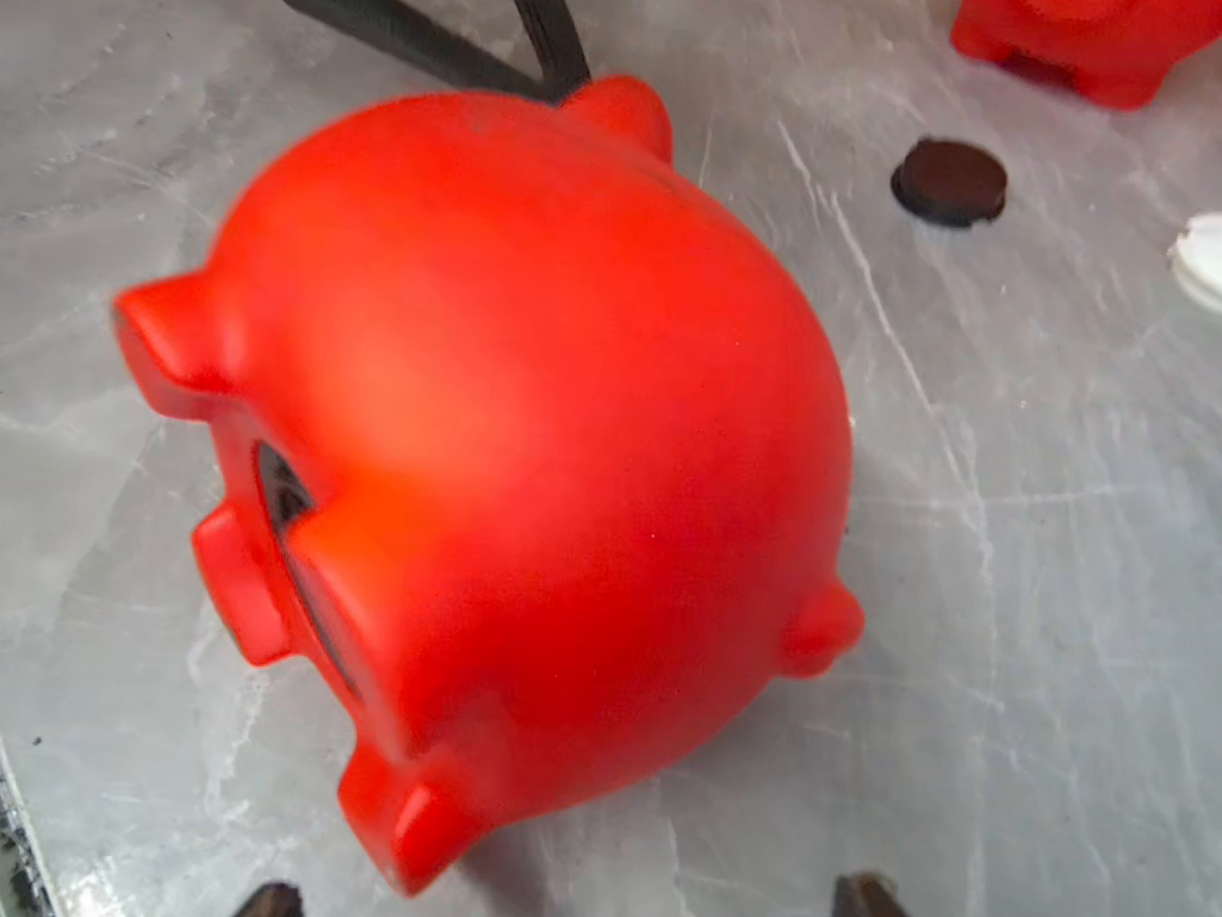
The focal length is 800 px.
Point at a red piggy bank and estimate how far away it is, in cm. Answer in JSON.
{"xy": [502, 367], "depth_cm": 9.0}
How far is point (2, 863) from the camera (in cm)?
16.5
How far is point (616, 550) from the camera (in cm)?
9.1
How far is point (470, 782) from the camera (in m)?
0.102
